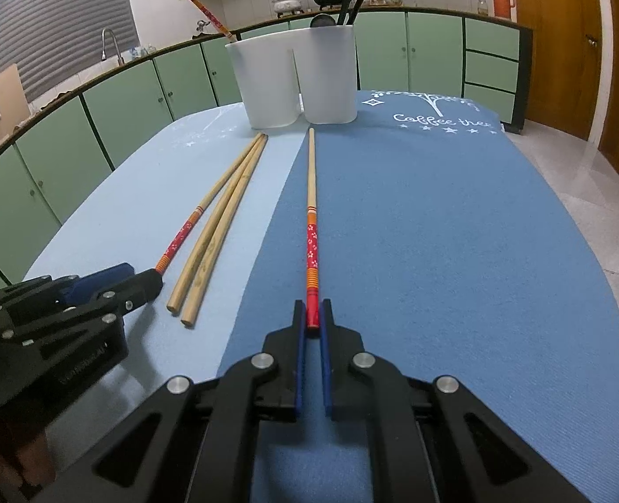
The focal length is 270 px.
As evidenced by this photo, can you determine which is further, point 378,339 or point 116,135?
point 116,135

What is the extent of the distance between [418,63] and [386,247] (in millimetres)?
1793

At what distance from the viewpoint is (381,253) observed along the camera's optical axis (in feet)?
0.494

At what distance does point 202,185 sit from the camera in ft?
0.784

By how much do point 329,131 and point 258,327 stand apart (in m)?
0.234

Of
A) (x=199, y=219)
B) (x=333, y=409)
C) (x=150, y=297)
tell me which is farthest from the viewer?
(x=199, y=219)

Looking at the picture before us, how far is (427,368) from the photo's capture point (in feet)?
0.333

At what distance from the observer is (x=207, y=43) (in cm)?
139.2

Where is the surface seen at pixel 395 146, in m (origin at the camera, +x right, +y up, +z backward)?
(0.083, 0.101, -0.238)

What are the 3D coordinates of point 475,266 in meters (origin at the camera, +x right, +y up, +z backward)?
(0.094, -0.009, -0.133)

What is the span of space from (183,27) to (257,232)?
264.4cm

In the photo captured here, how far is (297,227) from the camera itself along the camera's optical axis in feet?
0.579

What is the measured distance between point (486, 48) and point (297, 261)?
1850mm

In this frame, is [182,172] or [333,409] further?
[182,172]

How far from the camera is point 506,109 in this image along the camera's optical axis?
123.3 cm

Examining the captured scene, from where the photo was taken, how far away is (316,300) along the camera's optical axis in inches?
5.17

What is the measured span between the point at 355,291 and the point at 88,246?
0.859ft

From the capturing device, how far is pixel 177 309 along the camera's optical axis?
13.8 centimetres

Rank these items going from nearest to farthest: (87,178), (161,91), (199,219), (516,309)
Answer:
(516,309), (199,219), (87,178), (161,91)

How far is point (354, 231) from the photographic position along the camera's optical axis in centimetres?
16.6

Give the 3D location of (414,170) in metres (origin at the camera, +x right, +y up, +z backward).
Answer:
(0.087, 0.067, -0.206)

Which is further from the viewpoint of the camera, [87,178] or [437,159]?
[87,178]

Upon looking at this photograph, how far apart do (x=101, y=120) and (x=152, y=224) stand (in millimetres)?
1395
